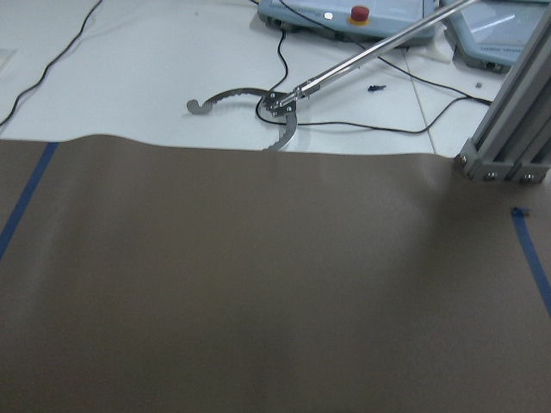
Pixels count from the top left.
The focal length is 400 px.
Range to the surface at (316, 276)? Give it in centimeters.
The depth is 27.3 cm.
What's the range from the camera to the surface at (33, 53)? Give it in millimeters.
Roughly 542 mm from the viewpoint.
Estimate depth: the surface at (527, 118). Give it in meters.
The surface at (527, 118) sits about 0.301 m away.
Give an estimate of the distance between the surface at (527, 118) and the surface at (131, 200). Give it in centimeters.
Around 30.4 cm, point to point.
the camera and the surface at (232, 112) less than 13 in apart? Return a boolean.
false
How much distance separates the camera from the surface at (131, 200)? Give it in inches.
Around 11.7 in.
